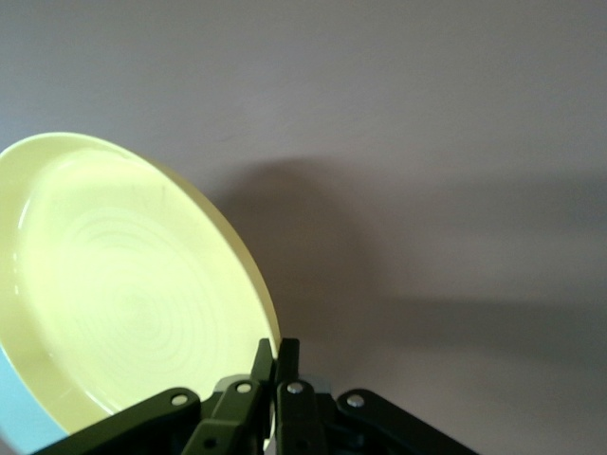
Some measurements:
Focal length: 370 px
shallower of the surface at <450, 391> and the surface at <225, 343>: The surface at <225, 343>
shallower of the surface at <289, 141> and the surface at <201, 222>: The surface at <201, 222>
shallower of the surface at <97, 439> and the surface at <469, 404>: The surface at <97, 439>
the surface at <407, 164> camera depth: 8.6 inches
the surface at <97, 439>–the surface at <469, 404> distance: 8.7 inches
